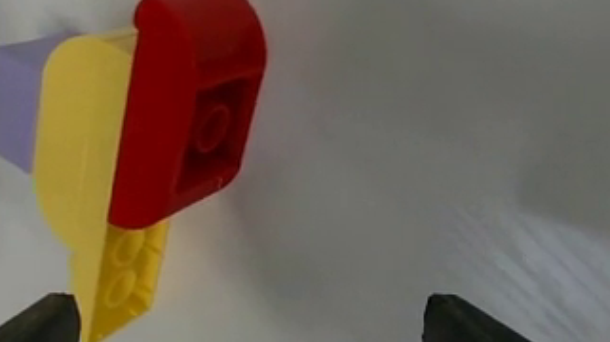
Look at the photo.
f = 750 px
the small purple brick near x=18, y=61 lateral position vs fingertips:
Left 62 mm.
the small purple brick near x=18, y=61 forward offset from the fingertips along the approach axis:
79 mm.
